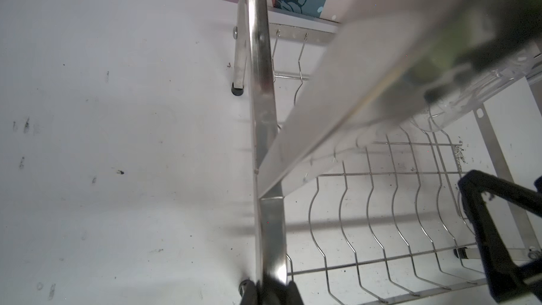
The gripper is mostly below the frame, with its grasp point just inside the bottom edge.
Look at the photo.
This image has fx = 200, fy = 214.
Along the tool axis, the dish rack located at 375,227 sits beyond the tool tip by 14.1 centimeters.
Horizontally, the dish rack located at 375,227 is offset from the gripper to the right.
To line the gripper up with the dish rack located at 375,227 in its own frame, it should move 13.9 centimeters right and 8.5 centimeters down.
